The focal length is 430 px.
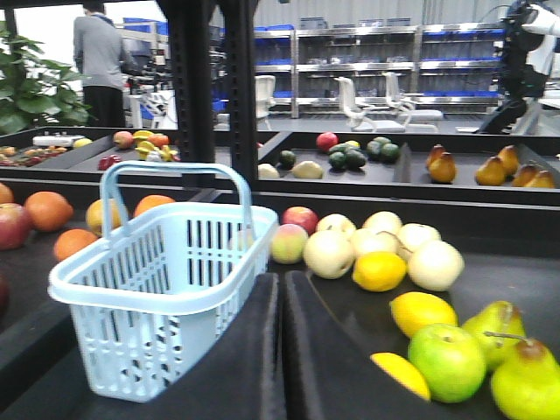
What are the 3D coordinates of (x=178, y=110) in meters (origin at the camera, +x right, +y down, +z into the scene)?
(-0.237, -0.205, 1.033)

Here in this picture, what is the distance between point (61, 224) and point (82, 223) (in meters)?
0.056

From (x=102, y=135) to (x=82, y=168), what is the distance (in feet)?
1.522

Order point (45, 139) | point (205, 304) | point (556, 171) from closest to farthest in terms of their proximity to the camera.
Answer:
point (205, 304), point (556, 171), point (45, 139)

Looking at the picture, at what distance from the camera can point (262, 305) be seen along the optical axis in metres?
0.096

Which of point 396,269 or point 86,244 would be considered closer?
point 396,269

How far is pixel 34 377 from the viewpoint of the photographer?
0.492 meters

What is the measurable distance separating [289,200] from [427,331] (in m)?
0.528

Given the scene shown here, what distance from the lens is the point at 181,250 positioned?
68.6 cm

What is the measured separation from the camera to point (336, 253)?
729mm

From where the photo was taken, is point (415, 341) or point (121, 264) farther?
point (121, 264)

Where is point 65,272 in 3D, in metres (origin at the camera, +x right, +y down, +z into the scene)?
(-0.230, 0.082, 0.475)

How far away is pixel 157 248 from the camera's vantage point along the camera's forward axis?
65.5 centimetres

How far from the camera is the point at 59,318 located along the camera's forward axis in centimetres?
53.2

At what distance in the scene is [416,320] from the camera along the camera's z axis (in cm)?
56.3

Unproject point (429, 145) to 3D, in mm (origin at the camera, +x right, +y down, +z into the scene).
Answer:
(582, -196, 1673)

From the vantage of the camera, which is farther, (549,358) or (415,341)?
(415,341)

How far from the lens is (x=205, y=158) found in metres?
1.087

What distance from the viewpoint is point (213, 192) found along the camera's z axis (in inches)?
40.70

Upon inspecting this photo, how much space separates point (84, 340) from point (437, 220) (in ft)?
2.374

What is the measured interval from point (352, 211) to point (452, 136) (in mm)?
876

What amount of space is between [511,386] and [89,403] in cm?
44.5

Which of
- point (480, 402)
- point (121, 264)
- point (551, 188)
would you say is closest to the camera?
point (480, 402)
